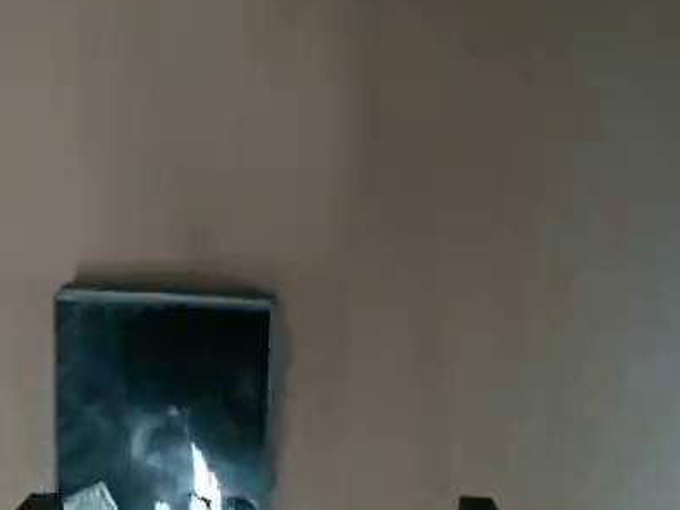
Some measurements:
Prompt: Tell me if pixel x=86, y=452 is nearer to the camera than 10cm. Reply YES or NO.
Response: NO.

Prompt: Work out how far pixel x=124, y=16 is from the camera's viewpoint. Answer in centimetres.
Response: 21.4

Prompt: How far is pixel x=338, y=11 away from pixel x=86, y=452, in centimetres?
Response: 16.3

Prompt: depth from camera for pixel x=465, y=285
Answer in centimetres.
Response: 22.3

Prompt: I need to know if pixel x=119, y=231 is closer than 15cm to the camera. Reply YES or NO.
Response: NO.

